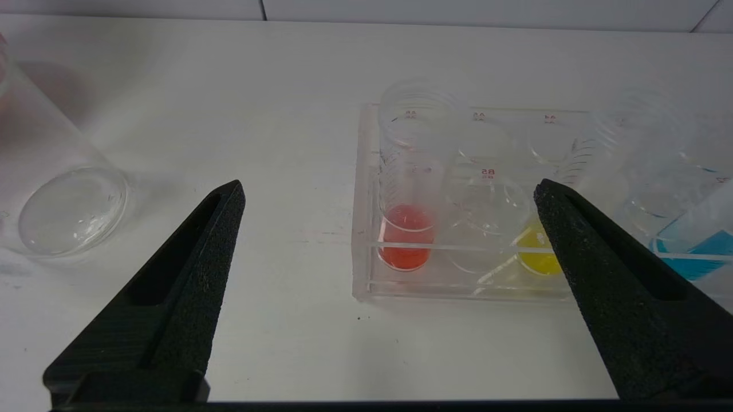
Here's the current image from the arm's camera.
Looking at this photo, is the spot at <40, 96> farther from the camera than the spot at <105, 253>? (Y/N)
Y
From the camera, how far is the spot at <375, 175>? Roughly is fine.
roughly 0.26 m
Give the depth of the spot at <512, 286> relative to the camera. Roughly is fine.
roughly 0.22 m
